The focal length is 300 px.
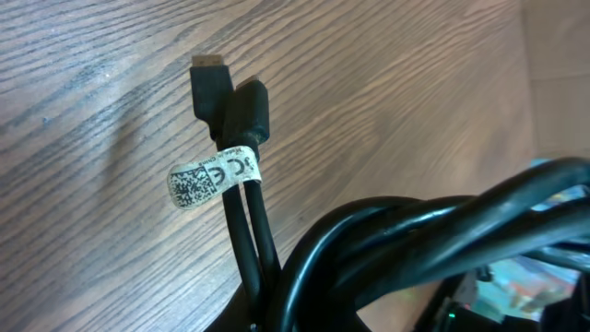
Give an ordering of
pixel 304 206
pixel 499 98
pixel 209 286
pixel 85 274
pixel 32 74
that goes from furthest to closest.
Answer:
pixel 499 98 → pixel 304 206 → pixel 209 286 → pixel 85 274 → pixel 32 74

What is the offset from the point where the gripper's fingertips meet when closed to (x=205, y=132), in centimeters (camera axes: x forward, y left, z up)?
(14.4, 7.2, 6.1)

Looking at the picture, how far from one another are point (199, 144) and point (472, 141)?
0.494 m

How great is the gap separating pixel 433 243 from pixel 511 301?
1363 mm

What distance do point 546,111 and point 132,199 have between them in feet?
2.873

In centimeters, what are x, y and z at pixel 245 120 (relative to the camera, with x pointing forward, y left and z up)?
(9.1, 1.5, 1.4)

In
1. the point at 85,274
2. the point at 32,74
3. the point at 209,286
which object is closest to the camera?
the point at 32,74

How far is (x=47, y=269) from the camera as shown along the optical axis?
0.185 m

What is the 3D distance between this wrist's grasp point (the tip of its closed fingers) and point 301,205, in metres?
0.211

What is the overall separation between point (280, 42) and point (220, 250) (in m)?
0.193

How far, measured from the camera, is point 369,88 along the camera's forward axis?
0.355 metres

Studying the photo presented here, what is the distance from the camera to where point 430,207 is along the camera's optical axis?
0.092 metres

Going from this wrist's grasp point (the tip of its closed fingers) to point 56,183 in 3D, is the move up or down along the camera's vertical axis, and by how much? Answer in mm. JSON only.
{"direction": "up", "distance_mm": 23}

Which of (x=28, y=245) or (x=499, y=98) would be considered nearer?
(x=28, y=245)

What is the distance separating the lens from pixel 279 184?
28.7 centimetres

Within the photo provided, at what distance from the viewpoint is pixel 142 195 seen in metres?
0.215

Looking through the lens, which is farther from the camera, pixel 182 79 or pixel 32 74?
pixel 182 79

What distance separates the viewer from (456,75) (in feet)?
1.580

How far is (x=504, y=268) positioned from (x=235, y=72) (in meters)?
1.214

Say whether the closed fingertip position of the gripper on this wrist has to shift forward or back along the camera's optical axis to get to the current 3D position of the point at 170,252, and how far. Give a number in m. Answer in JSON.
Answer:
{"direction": "forward", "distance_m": 0.134}

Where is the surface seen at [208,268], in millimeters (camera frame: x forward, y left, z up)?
(250, 73, -86)

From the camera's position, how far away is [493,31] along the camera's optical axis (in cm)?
55.4

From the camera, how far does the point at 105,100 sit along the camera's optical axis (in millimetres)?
197

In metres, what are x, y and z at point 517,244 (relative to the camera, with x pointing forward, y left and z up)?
(0.081, -0.060, -0.021)

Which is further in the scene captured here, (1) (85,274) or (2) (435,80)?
(2) (435,80)

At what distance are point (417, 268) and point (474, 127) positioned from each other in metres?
0.543

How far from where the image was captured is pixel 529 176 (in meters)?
0.083
